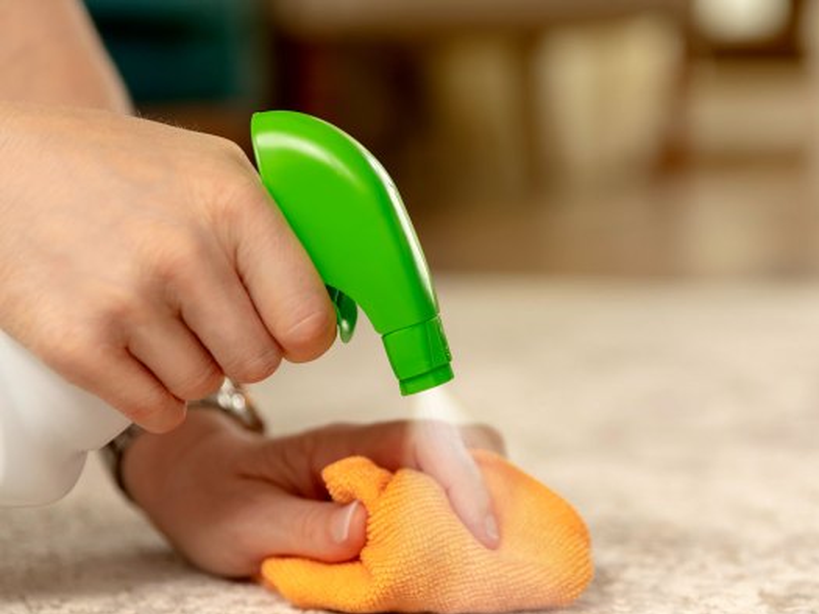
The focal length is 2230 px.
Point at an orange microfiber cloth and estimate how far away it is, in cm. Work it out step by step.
Location: (442, 549)
Opposite edges: (264, 561), (588, 543)
Apparent size = sqrt((588 - 264)**2 + (561 - 543)**2) = 324 px
Physical size ~ 12.5 cm
Depth = focal length * physical size / apparent size = 2230 * 12.5 / 324 = 86.0 cm
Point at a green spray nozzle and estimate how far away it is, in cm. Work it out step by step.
Location: (354, 240)
Opposite edges: (280, 112), (442, 384)
Apparent size = sqrt((442 - 280)**2 + (384 - 112)**2) = 317 px
Physical size ~ 11.2 cm
Depth = focal length * physical size / apparent size = 2230 * 11.2 / 317 = 78.8 cm
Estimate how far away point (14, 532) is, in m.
0.992
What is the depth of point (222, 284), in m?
0.794
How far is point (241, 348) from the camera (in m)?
0.804
